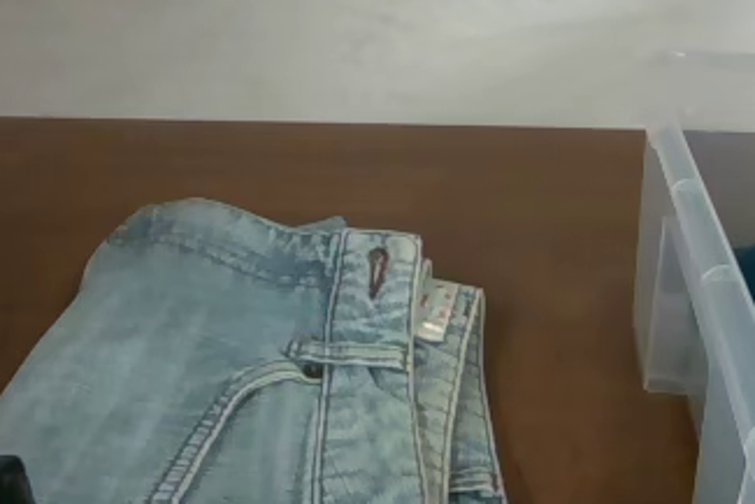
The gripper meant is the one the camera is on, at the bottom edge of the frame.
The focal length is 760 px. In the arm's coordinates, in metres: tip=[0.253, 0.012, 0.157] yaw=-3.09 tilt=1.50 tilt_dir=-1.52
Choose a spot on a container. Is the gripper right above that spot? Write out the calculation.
Container: at (739, 186)
Spot straight below the gripper: below the picture
Offset right in the picture ≈ 0.164 m
Offset up in the picture ≈ 0.269 m
Picture right, in the arm's axes = (cos(yaw), sin(yaw)) = (cos(-3.09), sin(-3.09)) = (-0.999, -0.052)
Picture up, in the arm's axes = (-sin(yaw), cos(yaw)) = (0.052, -0.999)
Move = offset right × picture right + offset up × picture up = 0.164 × (-0.999, -0.052) + 0.269 × (0.052, -0.999) = (-0.150, -0.277) m
New position = tip + move = (0.253, 0.012) + (-0.150, -0.277) = (0.103, -0.265) m
Length of the move = √((-0.150)² + (-0.277)²) = 0.315 m
Lined up (within 0.02 m)? 0.315 ≥ 0.02, so no
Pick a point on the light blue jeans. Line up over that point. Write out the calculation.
Light blue jeans: at (233, 414)
Spot straight below the gripper: below the picture
Offset right in the picture ≈ -0.069 m
Offset up in the picture ≈ 0.155 m
Picture right, in the arm's axes = (cos(yaw), sin(yaw)) = (cos(-3.09), sin(-3.09)) = (-0.999, -0.052)
Picture up, in the arm's axes = (-sin(yaw), cos(yaw)) = (0.052, -0.999)
Move = offset right × picture right + offset up × picture up = -0.069 × (-0.999, -0.052) + 0.155 × (0.052, -0.999) = (0.077, -0.151) m
New position = tip + move = (0.253, 0.012) + (0.077, -0.151) = (0.330, -0.139) m
Length of the move = √(0.077² + (-0.151)²) = 0.169 m
Already lined up (within 0.02 m)? 0.169 ≥ 0.02, so no
